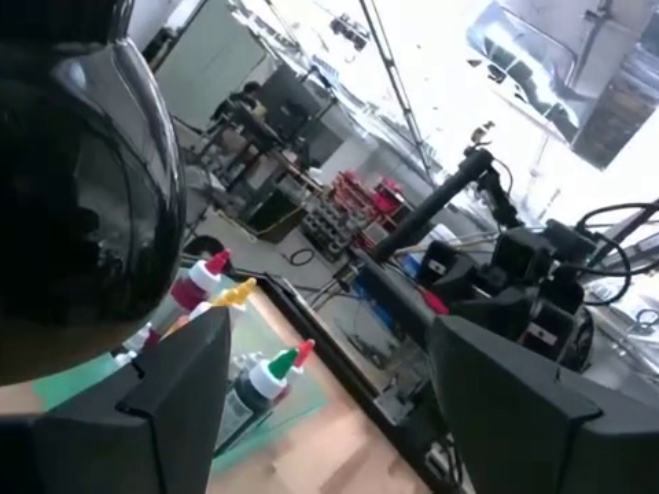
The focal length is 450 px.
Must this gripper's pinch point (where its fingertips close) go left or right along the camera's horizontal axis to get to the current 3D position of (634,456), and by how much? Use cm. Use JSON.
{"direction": "right", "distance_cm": 3.4}

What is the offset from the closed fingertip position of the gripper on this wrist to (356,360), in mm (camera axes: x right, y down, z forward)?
(46, 188, 710)

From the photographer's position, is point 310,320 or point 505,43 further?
point 505,43

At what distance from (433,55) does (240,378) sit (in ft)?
14.221

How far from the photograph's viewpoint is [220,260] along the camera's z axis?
0.399 metres

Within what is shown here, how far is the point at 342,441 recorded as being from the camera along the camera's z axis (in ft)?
1.864

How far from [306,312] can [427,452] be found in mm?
308

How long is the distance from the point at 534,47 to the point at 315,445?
3.831 meters

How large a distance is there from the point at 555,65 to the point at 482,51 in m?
0.588

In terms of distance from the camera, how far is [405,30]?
4.115m

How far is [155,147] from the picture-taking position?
0.362 feet

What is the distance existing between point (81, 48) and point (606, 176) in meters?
4.547

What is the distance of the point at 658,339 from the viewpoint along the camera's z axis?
4.101 meters

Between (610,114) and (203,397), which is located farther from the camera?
(610,114)

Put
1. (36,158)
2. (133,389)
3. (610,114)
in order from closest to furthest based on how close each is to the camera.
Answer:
(133,389)
(36,158)
(610,114)

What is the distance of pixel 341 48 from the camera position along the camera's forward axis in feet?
14.450

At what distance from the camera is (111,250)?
104mm

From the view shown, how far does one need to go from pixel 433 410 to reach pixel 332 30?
14.302ft

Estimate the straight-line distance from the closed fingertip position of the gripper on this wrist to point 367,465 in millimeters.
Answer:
527

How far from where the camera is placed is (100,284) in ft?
0.344

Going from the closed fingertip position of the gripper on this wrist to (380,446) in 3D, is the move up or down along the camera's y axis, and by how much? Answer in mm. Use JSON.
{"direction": "down", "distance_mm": 273}

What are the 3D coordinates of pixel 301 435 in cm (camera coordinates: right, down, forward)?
(-3.3, 21.3, 49.7)

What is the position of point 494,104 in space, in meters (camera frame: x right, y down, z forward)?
(1.473, -1.275, 4.120)

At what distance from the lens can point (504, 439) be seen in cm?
7.7

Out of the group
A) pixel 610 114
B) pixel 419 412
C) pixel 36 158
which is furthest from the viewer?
pixel 610 114

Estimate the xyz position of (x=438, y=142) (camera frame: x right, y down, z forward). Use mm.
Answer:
(1075, -1046, 4542)
